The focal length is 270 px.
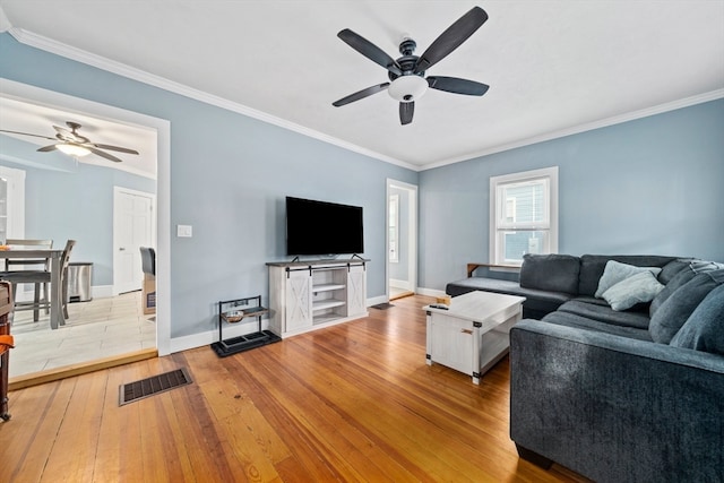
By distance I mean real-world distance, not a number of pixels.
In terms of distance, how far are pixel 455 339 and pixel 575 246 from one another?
275 cm

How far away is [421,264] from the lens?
5508 millimetres

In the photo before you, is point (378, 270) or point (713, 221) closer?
point (713, 221)

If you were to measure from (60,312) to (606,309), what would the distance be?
5993 mm

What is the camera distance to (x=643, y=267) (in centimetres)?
277

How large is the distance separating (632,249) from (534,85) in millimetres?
2419

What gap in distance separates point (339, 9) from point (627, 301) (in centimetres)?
329

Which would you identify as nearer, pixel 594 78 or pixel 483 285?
pixel 594 78

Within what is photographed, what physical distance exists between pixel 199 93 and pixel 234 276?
1.98 metres

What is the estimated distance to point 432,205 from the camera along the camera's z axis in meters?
5.30

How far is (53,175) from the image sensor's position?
4.63m

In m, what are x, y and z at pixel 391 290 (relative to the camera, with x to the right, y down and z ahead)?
(0.68, 1.11, 6.05)

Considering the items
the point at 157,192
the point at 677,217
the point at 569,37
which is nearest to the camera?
the point at 569,37

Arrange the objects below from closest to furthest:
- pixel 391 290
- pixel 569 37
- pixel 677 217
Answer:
pixel 569 37, pixel 677 217, pixel 391 290

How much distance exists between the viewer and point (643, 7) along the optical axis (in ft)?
5.72

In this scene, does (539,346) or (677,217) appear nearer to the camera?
(539,346)

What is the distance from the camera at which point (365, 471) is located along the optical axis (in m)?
1.29

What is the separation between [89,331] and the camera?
3080 mm

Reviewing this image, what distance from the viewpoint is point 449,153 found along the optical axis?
4.70 metres

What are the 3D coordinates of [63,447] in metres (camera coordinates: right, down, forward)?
(-1.60, 1.11, 1.43)

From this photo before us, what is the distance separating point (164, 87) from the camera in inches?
102

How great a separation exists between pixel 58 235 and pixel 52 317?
2500 mm

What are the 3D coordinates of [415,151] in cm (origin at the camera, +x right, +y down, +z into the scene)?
(92, -155, 455)
